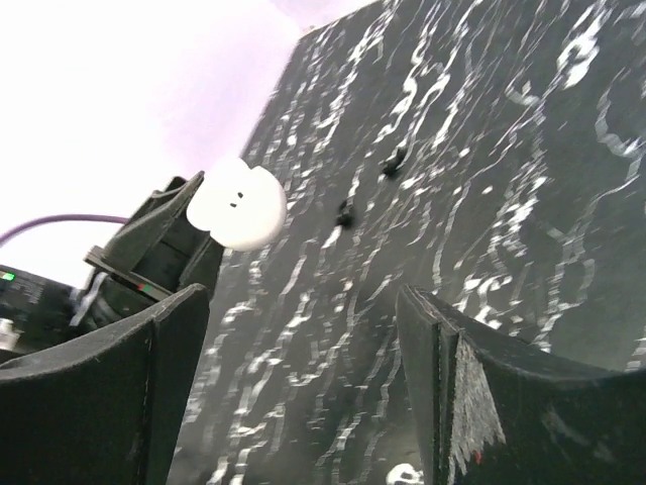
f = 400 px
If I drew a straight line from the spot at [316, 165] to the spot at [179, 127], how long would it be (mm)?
331mm.

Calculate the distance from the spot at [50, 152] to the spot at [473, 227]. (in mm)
635mm.

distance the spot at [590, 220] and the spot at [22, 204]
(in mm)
724mm.

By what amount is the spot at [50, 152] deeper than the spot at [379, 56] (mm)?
106mm.

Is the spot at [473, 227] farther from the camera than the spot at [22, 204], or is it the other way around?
The spot at [22, 204].

